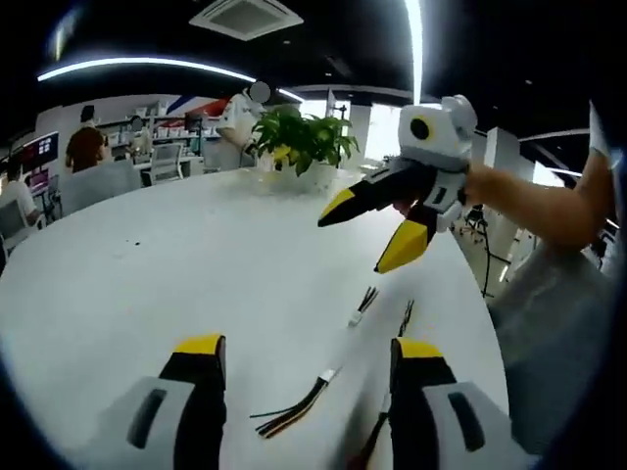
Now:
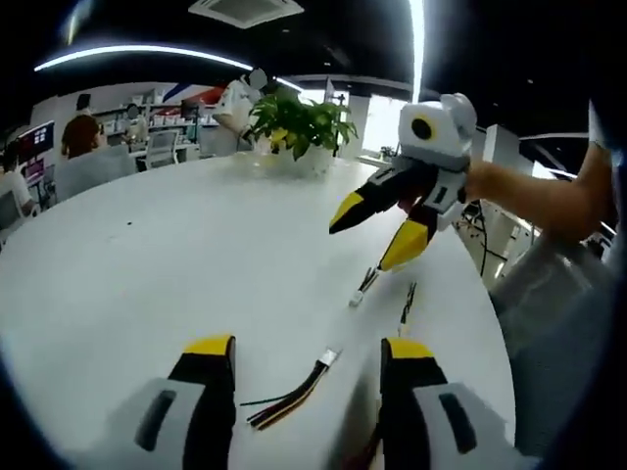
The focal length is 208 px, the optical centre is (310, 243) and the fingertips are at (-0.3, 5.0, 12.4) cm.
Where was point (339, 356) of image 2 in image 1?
[338, 373]
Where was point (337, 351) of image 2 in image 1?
[337, 368]
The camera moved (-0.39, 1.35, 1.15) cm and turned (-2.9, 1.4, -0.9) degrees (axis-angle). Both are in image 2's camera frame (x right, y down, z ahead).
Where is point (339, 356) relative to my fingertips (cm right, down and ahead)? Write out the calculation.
Same point in image 1: (338, 373)
Lens distortion: too large to triangulate
Depth by eye ≈ 14.2 cm
Right of the camera ≈ 2.2 cm
Down from the camera ≈ 8.7 cm
From the fingertips = (right, down, depth) - fingertips = (2.2, 8.7, 14.2) - (-0.3, 5.0, 12.4) = (2.5, 3.7, 1.8) cm
Would the fingertips close on that exact spot? no
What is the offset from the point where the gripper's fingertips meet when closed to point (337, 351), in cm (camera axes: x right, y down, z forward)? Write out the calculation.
Same point in image 1: (337, 368)
Lens distortion: too large to triangulate
Depth by eye ≈ 14.6 cm
Right of the camera ≈ 2.1 cm
Down from the camera ≈ 8.4 cm
From the fingertips = (right, down, depth) - fingertips = (2.1, 8.4, 14.6) - (-0.3, 5.0, 12.4) = (2.4, 3.4, 2.2) cm
Would the fingertips close on that exact spot? no
